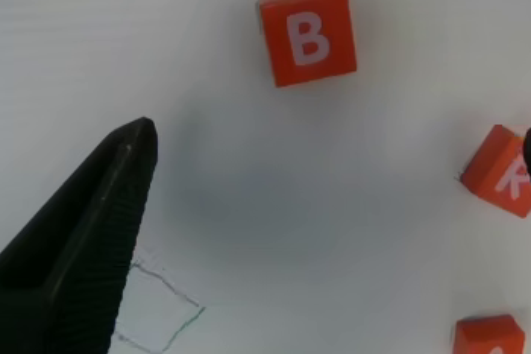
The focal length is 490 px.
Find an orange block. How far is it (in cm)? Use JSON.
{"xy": [487, 342], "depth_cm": 23.8}
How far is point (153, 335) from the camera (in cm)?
22.8
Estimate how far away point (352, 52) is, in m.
0.170
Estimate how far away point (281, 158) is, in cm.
20.1
